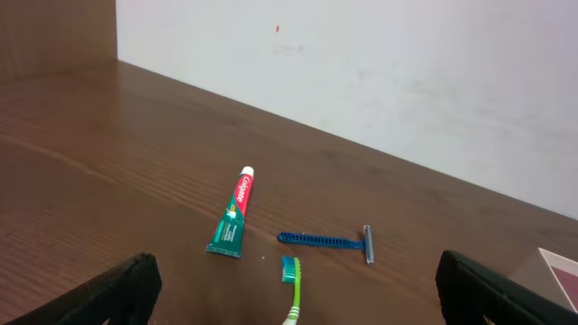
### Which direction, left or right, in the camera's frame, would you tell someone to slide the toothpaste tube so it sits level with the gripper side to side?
right

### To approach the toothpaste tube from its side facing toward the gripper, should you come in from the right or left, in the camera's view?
right

